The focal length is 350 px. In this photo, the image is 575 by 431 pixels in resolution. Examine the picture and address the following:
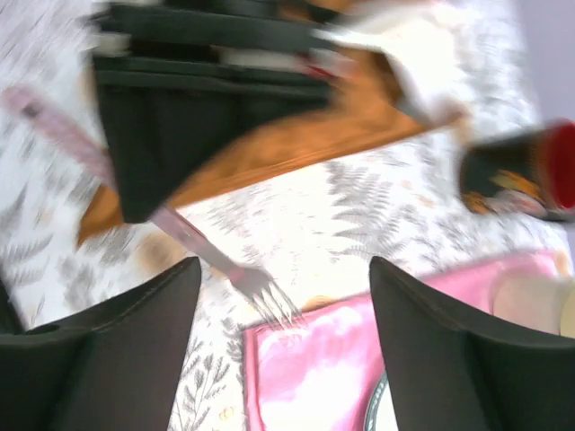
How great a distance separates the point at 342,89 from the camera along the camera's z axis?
1.281ft

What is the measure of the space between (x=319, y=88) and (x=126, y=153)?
8.8 cm

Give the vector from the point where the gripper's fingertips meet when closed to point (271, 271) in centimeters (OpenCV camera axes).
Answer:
(-1.5, 3.3, 20.1)

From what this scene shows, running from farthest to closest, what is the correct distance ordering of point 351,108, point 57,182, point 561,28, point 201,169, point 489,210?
point 561,28 > point 489,210 > point 351,108 > point 57,182 > point 201,169

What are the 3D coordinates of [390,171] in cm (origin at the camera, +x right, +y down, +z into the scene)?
(12.2, -5.7, 41.9)

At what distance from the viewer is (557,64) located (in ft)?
1.719

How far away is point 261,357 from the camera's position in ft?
1.055

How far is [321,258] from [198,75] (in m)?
0.269

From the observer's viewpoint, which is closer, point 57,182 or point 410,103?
point 410,103

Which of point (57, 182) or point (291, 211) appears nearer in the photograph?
point (57, 182)

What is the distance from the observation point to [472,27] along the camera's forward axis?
1.610 ft

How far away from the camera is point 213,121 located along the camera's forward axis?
0.152 meters

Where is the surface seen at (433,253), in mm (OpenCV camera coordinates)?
(184, 43, 445)

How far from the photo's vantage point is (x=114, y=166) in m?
0.156

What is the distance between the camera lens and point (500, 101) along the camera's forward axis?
20.20 inches

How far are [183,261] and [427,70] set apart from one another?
0.424 feet

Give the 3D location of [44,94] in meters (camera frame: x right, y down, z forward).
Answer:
(-0.190, -0.098, 0.273)

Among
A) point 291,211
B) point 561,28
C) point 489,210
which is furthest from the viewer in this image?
point 561,28

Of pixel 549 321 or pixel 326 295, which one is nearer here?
pixel 326 295

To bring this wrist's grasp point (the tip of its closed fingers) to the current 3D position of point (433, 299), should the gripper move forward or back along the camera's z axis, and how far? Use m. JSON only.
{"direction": "back", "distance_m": 0.053}

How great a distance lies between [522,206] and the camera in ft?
1.331

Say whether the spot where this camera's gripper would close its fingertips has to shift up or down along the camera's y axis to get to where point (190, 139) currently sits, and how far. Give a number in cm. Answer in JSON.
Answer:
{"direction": "up", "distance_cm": 5.4}

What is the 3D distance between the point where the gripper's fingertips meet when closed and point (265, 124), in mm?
61

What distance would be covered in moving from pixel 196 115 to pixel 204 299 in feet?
0.695

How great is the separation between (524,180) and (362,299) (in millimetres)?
223

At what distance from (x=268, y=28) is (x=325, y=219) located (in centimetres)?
26.7

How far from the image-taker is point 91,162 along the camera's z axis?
166 mm
